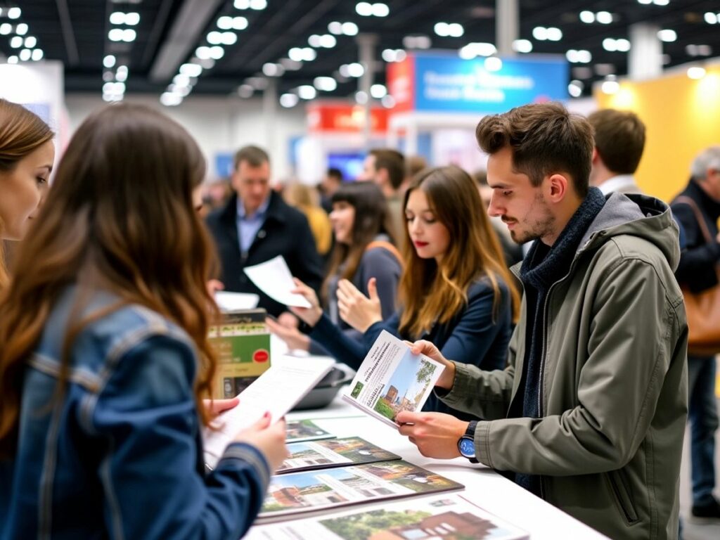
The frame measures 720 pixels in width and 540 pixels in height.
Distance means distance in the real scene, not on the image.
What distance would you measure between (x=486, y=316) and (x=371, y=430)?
1.76ft

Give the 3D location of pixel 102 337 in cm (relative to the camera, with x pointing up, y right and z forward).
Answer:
(-9, -33, 102)

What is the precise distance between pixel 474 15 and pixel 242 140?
40.7 ft

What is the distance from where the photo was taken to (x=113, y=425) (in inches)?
38.4

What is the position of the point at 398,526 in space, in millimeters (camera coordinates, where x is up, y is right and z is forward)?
(-476, 71, 1491)

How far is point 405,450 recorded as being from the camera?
206 centimetres

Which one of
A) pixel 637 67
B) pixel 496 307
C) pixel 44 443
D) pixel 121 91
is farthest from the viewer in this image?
pixel 121 91

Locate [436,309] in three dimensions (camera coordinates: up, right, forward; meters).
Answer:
(-0.13, 0.25, 2.60)

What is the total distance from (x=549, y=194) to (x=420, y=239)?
882mm

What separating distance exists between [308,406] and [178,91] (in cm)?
2050

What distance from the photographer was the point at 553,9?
473 inches

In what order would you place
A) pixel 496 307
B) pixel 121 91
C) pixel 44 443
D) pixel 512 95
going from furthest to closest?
pixel 121 91
pixel 512 95
pixel 496 307
pixel 44 443

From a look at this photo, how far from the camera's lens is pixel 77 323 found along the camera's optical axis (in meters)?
1.02

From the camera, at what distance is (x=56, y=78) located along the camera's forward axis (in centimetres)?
778

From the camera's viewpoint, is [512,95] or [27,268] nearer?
[27,268]

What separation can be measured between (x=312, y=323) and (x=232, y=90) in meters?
20.2

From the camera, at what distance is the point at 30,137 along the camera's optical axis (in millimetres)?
1850

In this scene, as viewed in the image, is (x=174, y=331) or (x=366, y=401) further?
(x=366, y=401)

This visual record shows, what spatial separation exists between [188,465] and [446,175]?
6.08 feet

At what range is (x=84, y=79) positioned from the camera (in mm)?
19125

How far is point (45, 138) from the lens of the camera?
1906 mm

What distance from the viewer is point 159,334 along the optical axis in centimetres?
102
